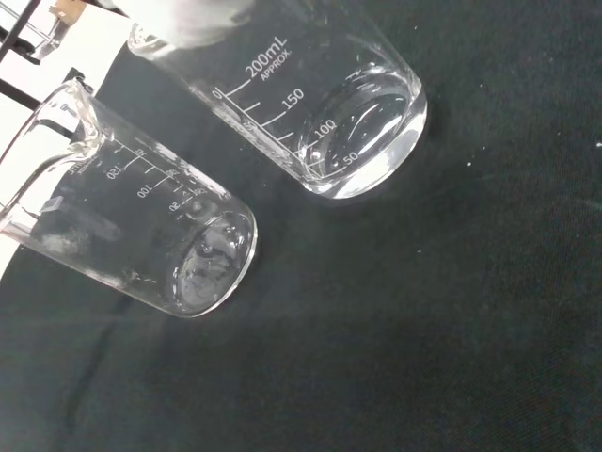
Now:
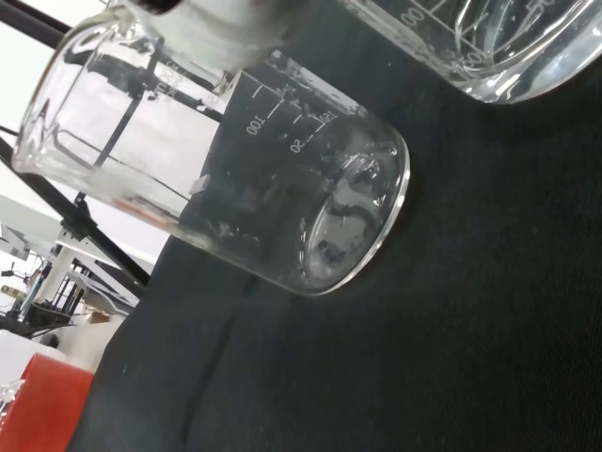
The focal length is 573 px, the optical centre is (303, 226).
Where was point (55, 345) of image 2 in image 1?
out of view
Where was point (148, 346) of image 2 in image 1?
[7, 353]
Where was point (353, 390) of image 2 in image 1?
[220, 380]
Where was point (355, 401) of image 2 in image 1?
[222, 387]
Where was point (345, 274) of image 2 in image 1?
[212, 303]
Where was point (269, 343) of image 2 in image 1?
[148, 350]
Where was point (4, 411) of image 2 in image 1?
out of view
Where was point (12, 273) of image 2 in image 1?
out of view
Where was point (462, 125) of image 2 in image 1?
[291, 209]
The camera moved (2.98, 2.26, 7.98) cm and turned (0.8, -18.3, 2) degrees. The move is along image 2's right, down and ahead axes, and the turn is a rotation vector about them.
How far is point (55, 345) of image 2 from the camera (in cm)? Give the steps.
Match in image 1: out of view, so can't triangulate
Depth ≈ 86.2 cm
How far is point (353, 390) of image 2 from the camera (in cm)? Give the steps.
Match in image 1: (220, 380)
Lens distortion: small
With the camera's turn undone = (220, 380) rotated by (-0.8, 18.3, -2) degrees = (410, 389)
Disparity in x = 410 - 353 = 57 px
Pixels from centre = 410 - 303 = 107 px
Depth = (focal length · move right - pixels from centre · move ahead) / disparity = (573 · 2.98 - 107 · 7.98) / 57 = (1707.54 - 853.86) / 57 = 853.68 / 57 = 15.0 cm
